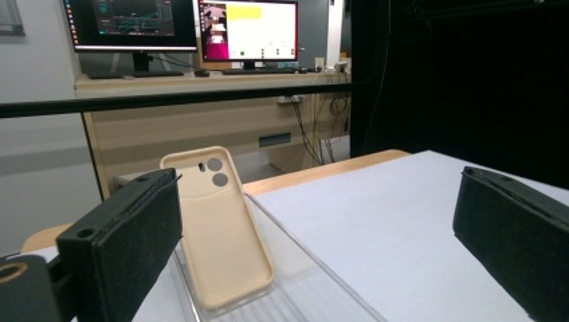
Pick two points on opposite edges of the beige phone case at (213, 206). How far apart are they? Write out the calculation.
True span ~ 16.8 cm
Edge pixels: (197, 149), (239, 298)
Span in the image = sqrt((239 - 197)**2 + (298 - 149)**2) = 155 px
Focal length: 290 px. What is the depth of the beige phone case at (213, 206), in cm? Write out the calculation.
Depth = focal length * true span / span in the image = 290 * 16.8 / 155 = 31.4 cm
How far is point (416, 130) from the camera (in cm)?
158.2
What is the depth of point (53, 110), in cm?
88.6
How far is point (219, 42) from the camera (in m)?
1.72
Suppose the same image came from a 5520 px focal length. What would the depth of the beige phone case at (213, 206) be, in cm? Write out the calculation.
Depth = focal length * true span / span in the image = 5520 * 16.8 / 155 = 598.3 cm
